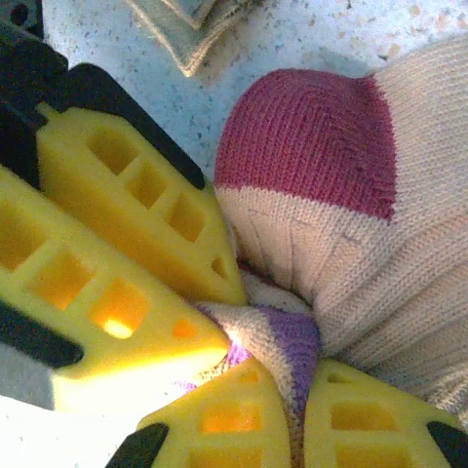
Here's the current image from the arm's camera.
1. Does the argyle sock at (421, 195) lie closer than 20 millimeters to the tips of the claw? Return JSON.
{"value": false}
